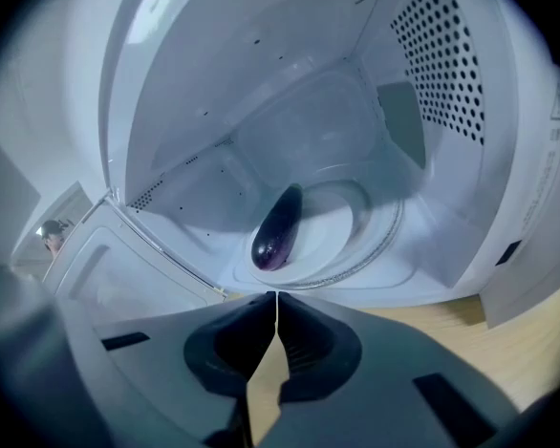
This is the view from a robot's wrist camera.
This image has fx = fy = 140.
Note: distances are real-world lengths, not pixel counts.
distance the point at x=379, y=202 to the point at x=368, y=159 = 5 in
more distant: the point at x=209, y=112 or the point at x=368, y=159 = the point at x=368, y=159
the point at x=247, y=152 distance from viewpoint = 12 in
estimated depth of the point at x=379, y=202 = 6 in
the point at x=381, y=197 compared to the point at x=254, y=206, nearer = the point at x=381, y=197
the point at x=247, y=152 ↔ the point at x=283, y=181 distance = 4 in
